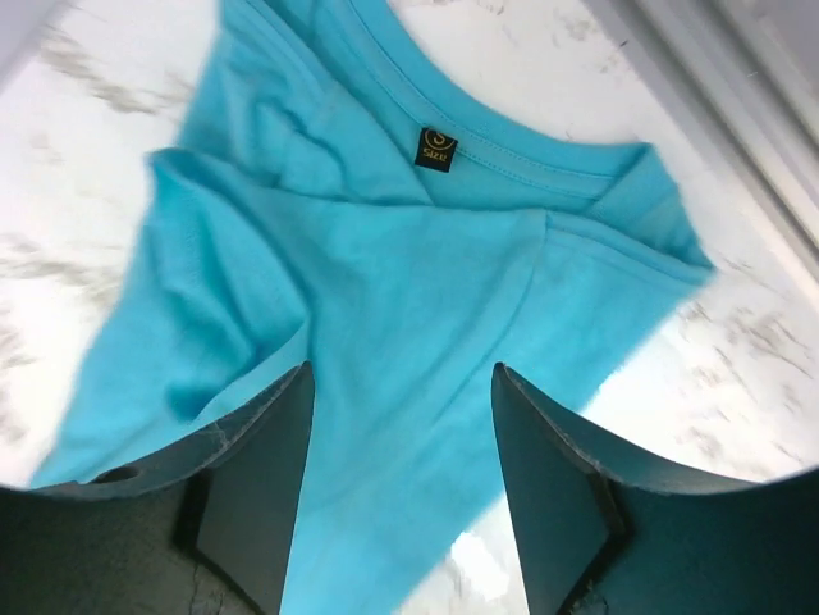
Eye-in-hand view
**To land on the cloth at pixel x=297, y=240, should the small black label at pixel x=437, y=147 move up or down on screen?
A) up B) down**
B

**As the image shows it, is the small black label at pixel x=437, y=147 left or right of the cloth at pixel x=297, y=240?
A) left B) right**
B

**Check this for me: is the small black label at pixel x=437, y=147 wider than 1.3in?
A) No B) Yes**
A

